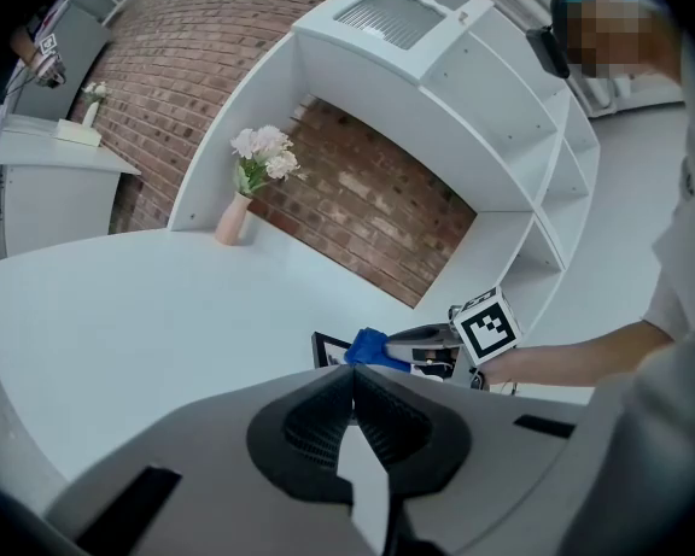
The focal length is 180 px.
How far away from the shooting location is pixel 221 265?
0.326 metres

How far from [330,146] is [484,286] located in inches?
24.84

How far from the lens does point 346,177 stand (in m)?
0.567

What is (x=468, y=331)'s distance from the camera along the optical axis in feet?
0.620

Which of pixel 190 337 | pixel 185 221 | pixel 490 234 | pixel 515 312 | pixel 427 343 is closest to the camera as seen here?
pixel 190 337

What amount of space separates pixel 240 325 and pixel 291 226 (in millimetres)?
446

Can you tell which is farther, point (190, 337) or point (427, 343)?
point (427, 343)

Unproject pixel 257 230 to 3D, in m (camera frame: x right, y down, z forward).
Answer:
(-0.277, -0.144, 0.523)

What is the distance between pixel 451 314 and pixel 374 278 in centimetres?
42.7

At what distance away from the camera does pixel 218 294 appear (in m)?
0.255

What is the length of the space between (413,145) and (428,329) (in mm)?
494

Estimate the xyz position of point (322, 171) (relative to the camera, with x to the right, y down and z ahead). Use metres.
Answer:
(-0.084, -0.355, 0.557)

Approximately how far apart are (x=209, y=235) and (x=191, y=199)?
0.106m

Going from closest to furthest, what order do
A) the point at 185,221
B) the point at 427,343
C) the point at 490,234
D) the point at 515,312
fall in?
1. the point at 427,343
2. the point at 185,221
3. the point at 490,234
4. the point at 515,312

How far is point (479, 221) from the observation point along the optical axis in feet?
1.684

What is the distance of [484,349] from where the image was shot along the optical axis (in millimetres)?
178

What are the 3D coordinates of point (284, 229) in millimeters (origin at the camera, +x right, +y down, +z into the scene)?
(-220, -167, 606)

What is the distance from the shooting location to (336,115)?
498 millimetres

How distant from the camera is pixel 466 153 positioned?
334 millimetres

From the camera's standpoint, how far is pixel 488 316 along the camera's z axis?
0.180 meters

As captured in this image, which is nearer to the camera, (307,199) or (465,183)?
(465,183)

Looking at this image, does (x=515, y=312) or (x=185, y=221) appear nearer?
(x=185, y=221)

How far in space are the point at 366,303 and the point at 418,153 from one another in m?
0.502
